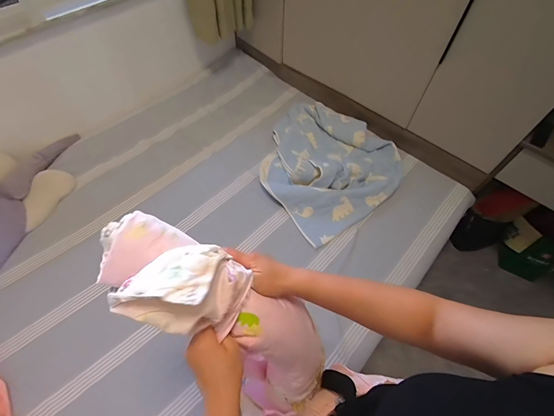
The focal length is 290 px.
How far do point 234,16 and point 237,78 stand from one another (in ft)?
1.014

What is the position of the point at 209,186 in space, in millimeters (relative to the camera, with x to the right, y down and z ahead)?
(-298, -96, 1300)

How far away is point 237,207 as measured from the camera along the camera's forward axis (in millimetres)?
1222

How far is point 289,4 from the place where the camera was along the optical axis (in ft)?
4.004

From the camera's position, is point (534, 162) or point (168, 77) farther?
point (168, 77)

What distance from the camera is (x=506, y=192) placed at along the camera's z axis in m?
1.221

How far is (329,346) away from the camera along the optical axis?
881 millimetres

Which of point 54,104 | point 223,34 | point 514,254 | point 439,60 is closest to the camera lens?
point 439,60

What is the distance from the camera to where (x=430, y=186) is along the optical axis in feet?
4.265

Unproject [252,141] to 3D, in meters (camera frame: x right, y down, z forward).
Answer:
(-0.107, -0.286, 1.263)

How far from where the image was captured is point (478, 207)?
134.7cm

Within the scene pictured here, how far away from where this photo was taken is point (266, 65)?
1.539 m

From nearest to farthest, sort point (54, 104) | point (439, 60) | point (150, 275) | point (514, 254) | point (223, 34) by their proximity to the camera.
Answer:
1. point (150, 275)
2. point (439, 60)
3. point (54, 104)
4. point (223, 34)
5. point (514, 254)

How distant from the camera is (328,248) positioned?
1.080 m

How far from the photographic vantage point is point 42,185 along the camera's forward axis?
3.649 ft

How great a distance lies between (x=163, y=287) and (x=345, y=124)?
3.949 feet

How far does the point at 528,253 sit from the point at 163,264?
5.656ft

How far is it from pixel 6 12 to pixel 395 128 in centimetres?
148.2

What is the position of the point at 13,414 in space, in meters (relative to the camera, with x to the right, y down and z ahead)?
(-0.718, 0.562, 0.796)

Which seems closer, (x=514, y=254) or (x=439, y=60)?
(x=439, y=60)

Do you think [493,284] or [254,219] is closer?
[254,219]

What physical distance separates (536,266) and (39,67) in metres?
2.287

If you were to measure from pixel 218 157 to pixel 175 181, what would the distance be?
8.54 inches
